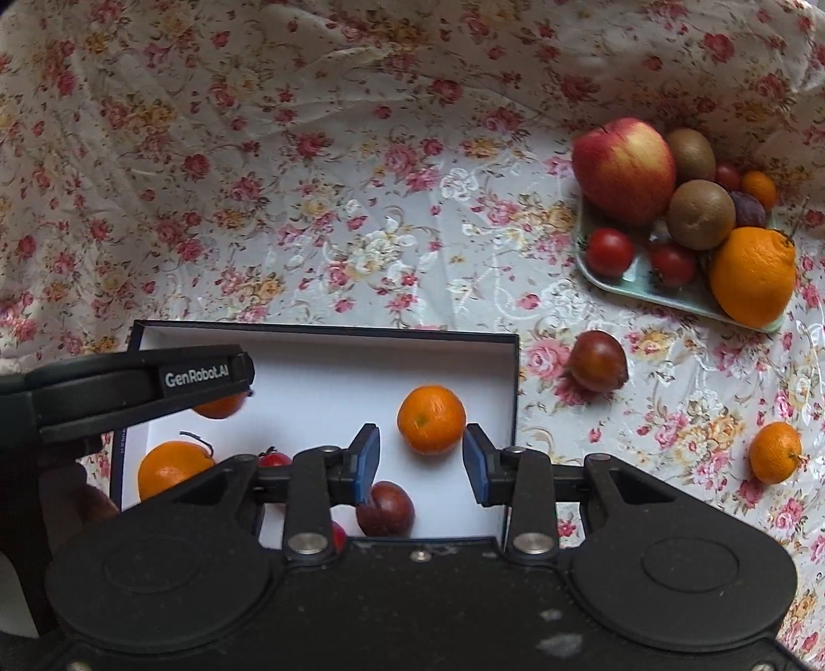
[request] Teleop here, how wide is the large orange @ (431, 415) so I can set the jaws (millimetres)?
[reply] Roughly 37 millimetres.
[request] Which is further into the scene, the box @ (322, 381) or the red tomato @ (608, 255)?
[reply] The box sits farther back.
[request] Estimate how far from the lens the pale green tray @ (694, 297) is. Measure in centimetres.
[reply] About 22.0 centimetres from the camera.
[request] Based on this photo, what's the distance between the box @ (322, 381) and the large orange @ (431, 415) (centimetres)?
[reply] They're about 9.1 centimetres apart.
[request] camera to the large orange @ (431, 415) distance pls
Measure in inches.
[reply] It's 8.2 inches away.
